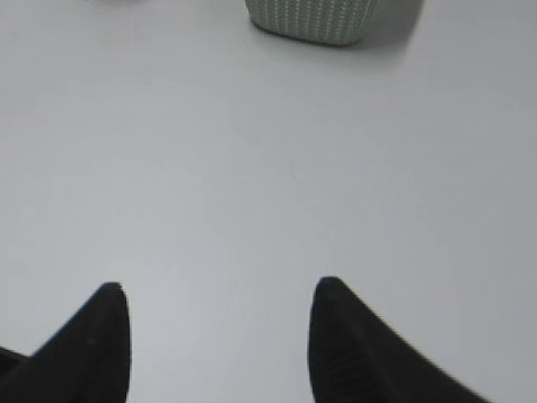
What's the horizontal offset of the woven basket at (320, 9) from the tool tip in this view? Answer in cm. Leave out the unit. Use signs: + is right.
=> 9.6
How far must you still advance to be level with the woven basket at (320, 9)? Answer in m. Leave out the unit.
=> 0.419
